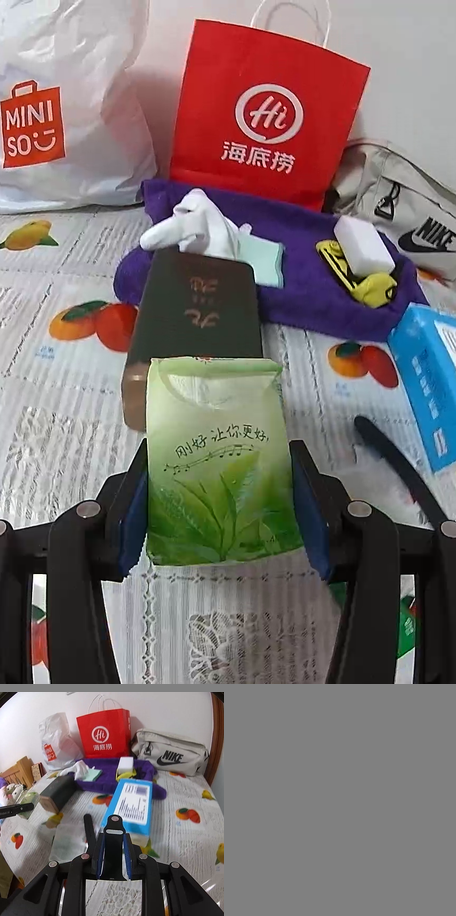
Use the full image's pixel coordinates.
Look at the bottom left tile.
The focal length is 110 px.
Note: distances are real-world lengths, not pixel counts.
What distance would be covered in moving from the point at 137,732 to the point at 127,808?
38.0 centimetres

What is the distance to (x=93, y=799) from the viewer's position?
324 millimetres

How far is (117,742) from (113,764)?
10.7 centimetres

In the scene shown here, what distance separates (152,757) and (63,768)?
469 mm

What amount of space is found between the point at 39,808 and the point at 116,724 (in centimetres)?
45.4

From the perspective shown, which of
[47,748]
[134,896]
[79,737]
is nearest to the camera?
[134,896]

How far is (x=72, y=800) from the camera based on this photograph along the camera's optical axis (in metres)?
0.336

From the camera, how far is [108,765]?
0.474 metres

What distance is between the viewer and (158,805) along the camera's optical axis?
0.915 feet

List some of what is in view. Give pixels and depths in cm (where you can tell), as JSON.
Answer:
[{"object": "clear bag", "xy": [67, 847]}, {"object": "blue tissue box", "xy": [132, 802], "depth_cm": 21.6}]

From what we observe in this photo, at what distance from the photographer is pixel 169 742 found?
340mm

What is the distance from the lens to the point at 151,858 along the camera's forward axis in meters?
0.072

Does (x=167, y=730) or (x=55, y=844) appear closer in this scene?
(x=55, y=844)

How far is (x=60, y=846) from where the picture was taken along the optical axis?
219 mm

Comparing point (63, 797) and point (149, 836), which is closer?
point (149, 836)

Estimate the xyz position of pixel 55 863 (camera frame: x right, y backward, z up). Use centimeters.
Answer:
(-4.4, -6.3, -4.5)

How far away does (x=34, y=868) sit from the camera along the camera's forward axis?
0.175 metres

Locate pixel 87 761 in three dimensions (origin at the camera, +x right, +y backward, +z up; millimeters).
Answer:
(-120, -496, 215)
